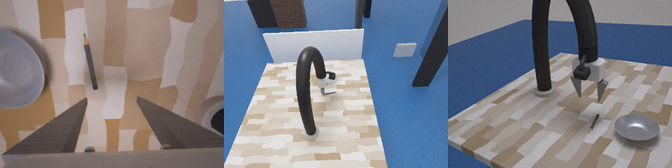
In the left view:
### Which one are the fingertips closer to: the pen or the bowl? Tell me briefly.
closer: the pen

